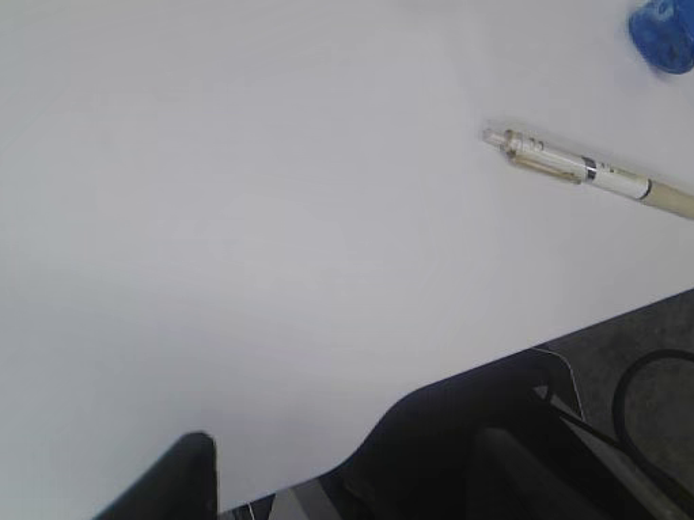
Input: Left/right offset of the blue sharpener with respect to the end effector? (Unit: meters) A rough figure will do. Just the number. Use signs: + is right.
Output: 0.17
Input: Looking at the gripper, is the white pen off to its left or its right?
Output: right
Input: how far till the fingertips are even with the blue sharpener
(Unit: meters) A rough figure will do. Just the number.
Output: 0.27
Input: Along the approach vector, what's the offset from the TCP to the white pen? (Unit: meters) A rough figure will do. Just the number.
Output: 0.26
